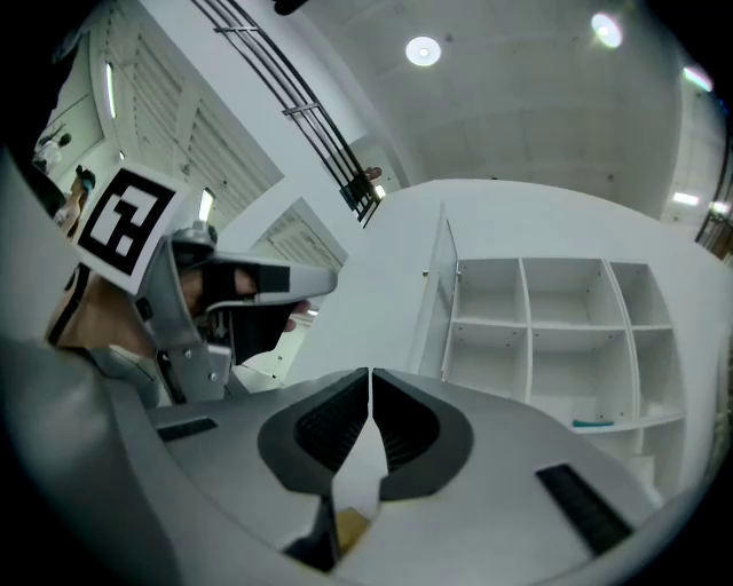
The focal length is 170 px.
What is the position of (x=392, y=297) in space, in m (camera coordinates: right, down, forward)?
(0.170, 0.075, 1.204)

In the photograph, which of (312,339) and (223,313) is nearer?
(223,313)

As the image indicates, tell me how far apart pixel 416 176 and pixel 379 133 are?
54.99 inches

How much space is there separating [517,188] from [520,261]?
136.0 cm

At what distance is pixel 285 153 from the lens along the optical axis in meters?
1.221

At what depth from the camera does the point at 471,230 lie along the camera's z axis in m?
1.209

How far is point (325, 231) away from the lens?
67.37 inches

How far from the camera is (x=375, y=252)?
1.681 m

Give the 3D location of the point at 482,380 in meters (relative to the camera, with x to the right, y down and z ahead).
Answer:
(0.490, 0.404, 0.608)

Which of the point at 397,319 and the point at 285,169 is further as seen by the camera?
the point at 285,169

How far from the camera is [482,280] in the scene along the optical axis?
2.634 feet

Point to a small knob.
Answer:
(426, 272)

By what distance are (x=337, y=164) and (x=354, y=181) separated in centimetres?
38.6

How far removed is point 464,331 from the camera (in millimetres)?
638

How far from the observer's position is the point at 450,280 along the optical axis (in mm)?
584

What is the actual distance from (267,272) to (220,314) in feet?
0.149

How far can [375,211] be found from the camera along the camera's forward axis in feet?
7.899

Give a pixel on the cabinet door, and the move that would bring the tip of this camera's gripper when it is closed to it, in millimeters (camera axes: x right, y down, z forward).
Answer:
(447,310), offset (266, 27, 428)

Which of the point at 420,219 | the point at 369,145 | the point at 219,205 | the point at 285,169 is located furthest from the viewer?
the point at 369,145
